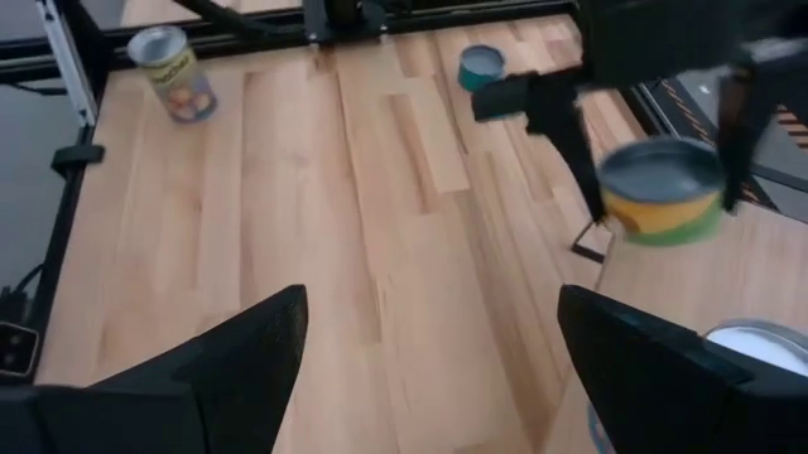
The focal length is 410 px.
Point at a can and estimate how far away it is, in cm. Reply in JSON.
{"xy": [158, 49], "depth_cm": 48.7}
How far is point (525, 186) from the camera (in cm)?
50.1
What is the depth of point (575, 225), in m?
0.473
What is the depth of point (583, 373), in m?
0.097
